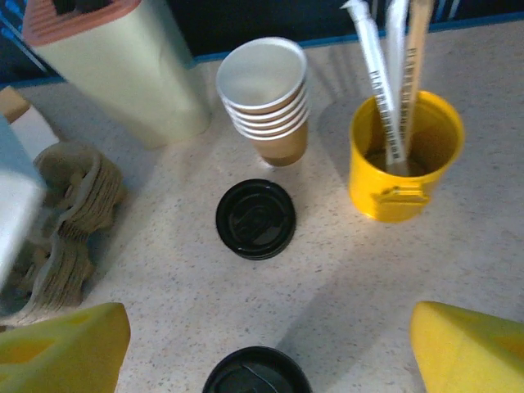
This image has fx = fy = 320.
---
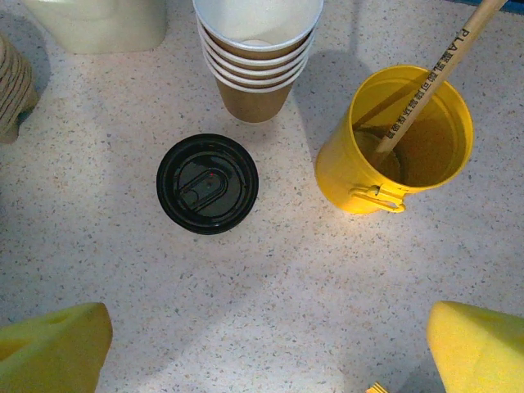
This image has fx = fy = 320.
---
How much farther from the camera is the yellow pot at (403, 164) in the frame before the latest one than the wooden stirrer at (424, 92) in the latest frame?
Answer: 8.0 centimeters
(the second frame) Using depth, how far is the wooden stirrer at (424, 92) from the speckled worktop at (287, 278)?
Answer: 19.9 centimeters
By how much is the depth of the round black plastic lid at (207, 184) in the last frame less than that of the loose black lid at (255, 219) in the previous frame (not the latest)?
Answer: 7.3 centimeters
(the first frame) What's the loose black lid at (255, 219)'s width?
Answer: 9.1 centimeters
